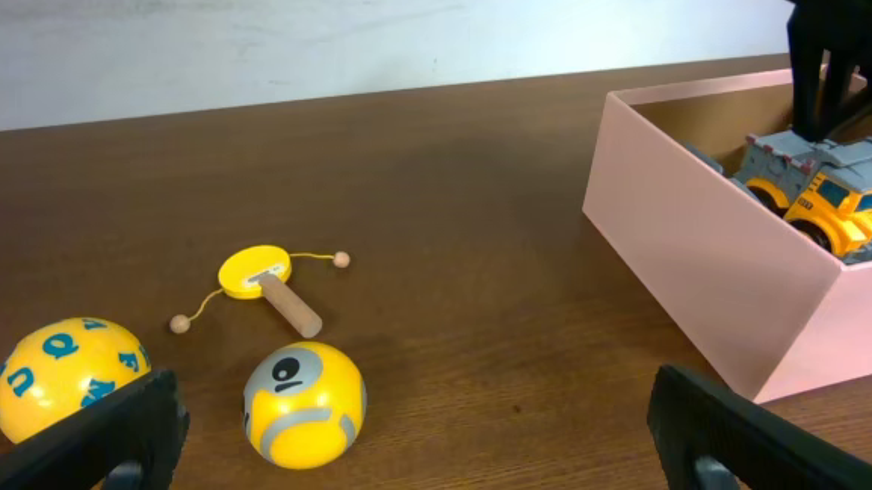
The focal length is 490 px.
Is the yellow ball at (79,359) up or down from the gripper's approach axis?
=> down
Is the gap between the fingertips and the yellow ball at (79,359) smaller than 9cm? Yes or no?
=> no
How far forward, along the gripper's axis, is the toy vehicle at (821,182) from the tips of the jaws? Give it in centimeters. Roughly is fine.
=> 23cm
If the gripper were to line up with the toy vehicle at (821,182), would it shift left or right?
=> right
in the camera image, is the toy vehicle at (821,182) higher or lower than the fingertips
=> higher
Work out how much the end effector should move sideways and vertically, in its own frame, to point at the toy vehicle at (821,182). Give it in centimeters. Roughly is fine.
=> 27cm right and 5cm down
